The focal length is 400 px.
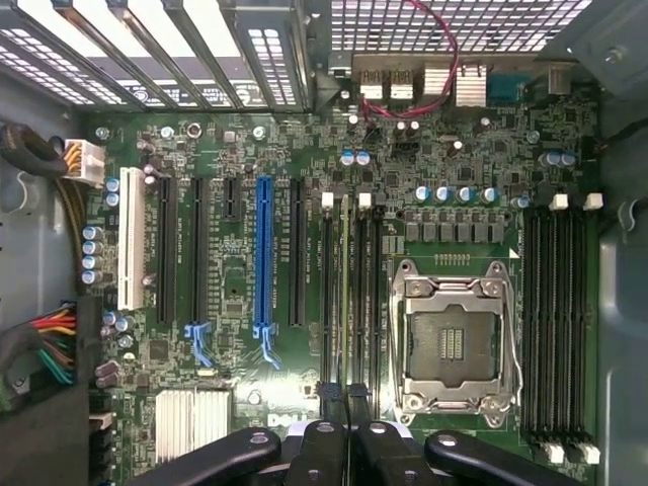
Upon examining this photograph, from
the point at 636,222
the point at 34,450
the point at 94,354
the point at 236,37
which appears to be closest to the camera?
the point at 236,37

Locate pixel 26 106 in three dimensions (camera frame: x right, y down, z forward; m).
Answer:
(-0.159, -0.076, 0.212)

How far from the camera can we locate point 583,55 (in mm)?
194

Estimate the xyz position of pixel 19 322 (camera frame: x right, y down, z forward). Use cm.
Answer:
(-16.1, 4.0, 21.0)

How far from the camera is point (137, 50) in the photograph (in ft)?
0.576

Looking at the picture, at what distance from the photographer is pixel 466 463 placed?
0.085m

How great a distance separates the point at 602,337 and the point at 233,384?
230mm

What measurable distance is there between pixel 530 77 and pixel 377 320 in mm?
171

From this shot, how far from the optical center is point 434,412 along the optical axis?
24.2 cm

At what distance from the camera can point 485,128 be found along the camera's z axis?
0.242m

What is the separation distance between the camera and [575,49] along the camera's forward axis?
19.7cm

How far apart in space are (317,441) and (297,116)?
0.204 m

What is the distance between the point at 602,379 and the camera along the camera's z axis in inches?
9.47

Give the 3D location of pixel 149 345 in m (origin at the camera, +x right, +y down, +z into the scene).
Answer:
(-0.110, 0.062, 0.251)

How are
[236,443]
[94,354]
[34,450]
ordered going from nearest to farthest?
[236,443]
[34,450]
[94,354]

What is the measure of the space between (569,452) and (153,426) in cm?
25.2

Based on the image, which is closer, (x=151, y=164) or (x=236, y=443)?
(x=236, y=443)

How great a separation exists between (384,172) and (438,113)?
0.164 feet

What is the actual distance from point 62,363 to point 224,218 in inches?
4.81

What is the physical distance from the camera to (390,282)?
0.245m

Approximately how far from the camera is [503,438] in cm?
24.5

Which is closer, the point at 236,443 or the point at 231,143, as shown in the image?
the point at 236,443
